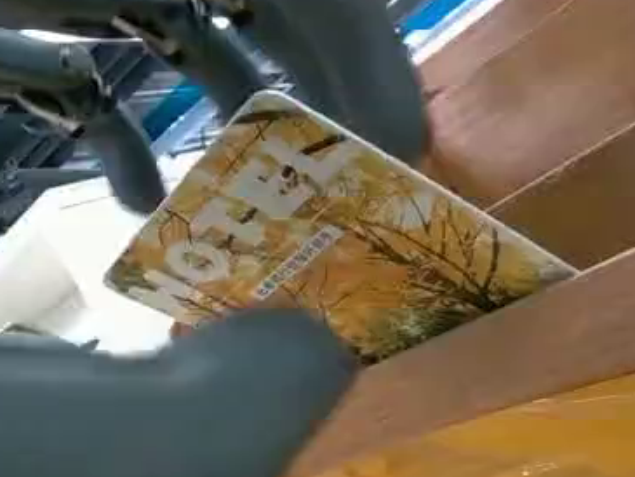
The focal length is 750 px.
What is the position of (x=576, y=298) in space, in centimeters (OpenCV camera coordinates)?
(3.6, 0.9, 10.7)

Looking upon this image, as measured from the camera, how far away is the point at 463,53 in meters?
0.252

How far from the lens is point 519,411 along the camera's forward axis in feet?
0.386

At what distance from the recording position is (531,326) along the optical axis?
112 mm

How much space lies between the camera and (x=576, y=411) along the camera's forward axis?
11.2 cm

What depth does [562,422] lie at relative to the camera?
0.375ft

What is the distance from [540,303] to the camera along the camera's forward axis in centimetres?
11.0

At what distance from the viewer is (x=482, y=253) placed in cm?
11.1

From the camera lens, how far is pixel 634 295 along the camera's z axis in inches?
4.02

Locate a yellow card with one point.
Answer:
[320, 232]
